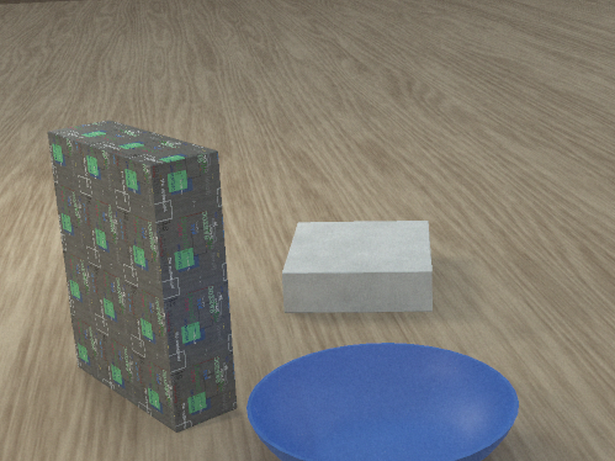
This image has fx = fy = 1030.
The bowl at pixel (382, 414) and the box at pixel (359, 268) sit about 230 mm from each other.
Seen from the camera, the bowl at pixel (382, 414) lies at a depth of 790 mm.
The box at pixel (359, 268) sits 993 mm from the camera.
